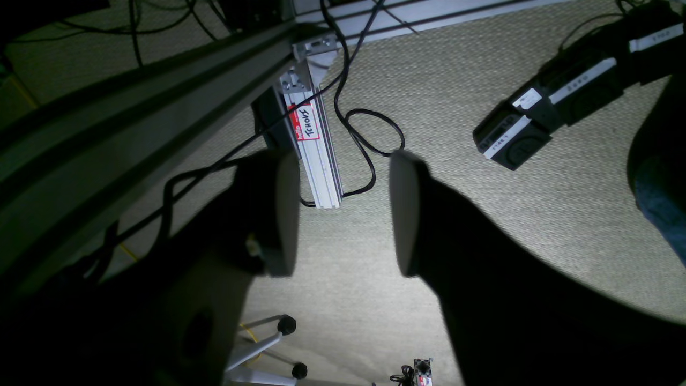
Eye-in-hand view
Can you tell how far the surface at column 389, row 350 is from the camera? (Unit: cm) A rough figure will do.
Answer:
around 129 centimetres
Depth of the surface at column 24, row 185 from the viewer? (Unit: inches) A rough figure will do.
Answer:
around 5 inches
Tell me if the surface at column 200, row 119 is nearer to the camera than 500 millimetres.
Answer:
yes
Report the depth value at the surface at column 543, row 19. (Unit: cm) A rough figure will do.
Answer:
around 49 centimetres
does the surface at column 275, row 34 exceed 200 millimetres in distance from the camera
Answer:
yes
